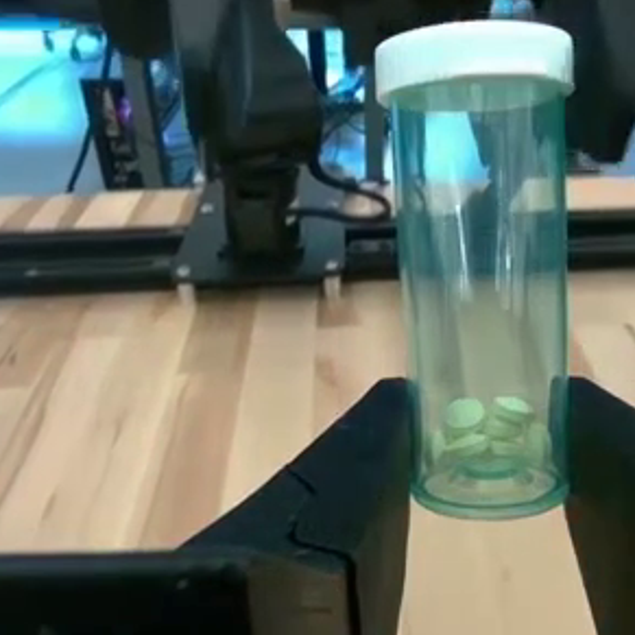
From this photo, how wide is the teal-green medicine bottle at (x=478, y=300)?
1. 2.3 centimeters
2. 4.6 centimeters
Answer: 1.
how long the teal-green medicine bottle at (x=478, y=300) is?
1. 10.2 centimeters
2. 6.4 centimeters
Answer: 2.
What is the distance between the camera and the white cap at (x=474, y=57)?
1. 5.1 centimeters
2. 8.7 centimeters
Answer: 2.
